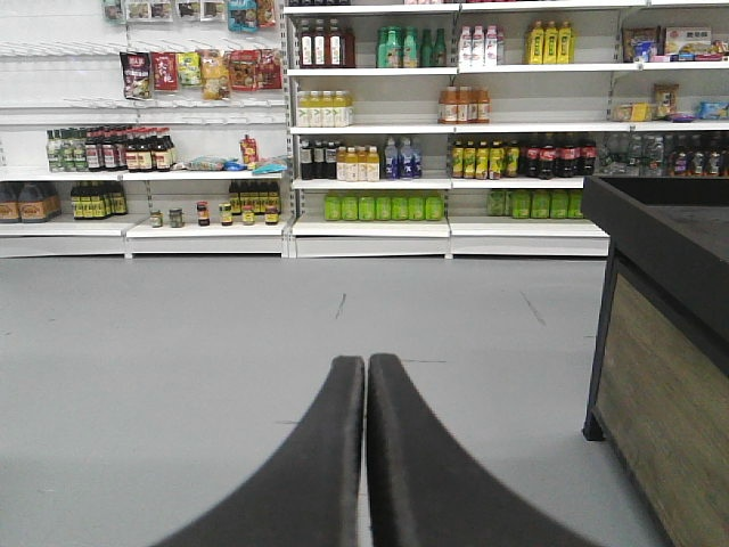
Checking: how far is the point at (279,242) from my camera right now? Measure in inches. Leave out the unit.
121.1

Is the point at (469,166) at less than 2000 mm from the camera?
No

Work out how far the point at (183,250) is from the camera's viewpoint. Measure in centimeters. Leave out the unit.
311.1

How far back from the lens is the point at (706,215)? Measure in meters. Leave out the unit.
1.314

